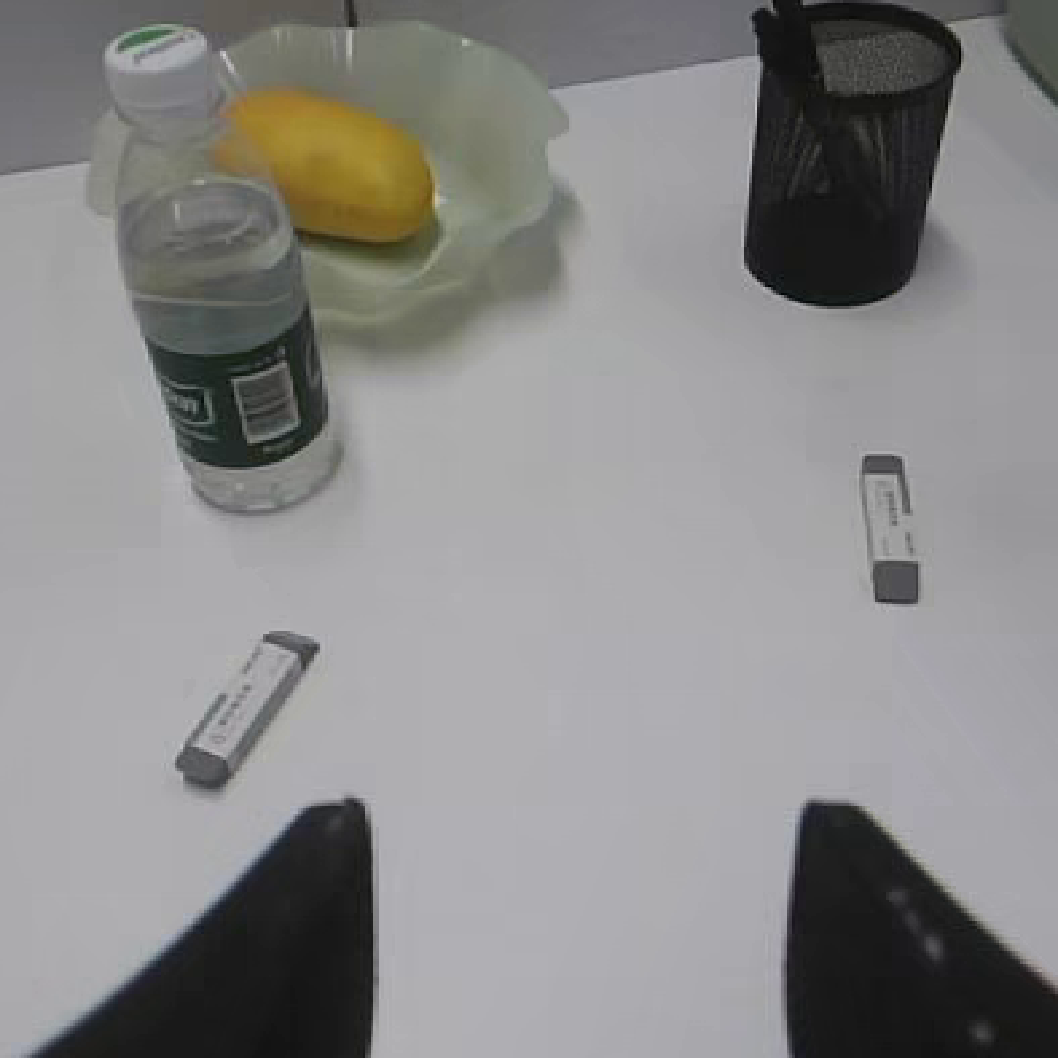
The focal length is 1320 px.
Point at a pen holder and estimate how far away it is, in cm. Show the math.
Location: (849, 146)
Edge pixels: (759, 134), (932, 173)
Apparent span = sqrt((932 - 759)**2 + (173 - 134)**2) = 177 px
Real span ~ 7.3 cm
Distance = focal length * real span / apparent span = 1320 * 7.3 / 177 = 54.4 cm
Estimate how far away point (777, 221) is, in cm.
57.3
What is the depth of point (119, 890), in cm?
39.6
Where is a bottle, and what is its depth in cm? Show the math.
Location: (210, 261)
Edge pixels: (140, 32), (285, 504)
Apparent span = sqrt((285 - 140)**2 + (504 - 32)**2) = 494 px
Real span ~ 17.3 cm
Distance = focal length * real span / apparent span = 1320 * 17.3 / 494 = 46.2 cm
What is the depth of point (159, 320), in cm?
44.3
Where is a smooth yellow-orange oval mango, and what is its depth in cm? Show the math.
Location: (353, 175)
Edge pixels: (308, 229), (347, 106)
Apparent span = sqrt((347 - 308)**2 + (229 - 106)**2) = 129 px
Real span ~ 5.9 cm
Distance = focal length * real span / apparent span = 1320 * 5.9 / 129 = 60.4 cm
